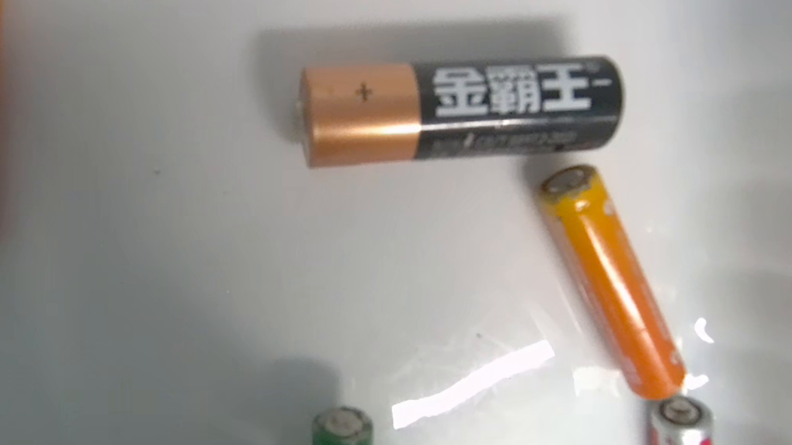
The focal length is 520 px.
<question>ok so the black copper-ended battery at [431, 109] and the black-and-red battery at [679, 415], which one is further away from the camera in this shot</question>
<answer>The black-and-red battery</answer>
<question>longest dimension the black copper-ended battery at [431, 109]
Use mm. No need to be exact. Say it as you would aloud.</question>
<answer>Forty-seven millimetres</answer>
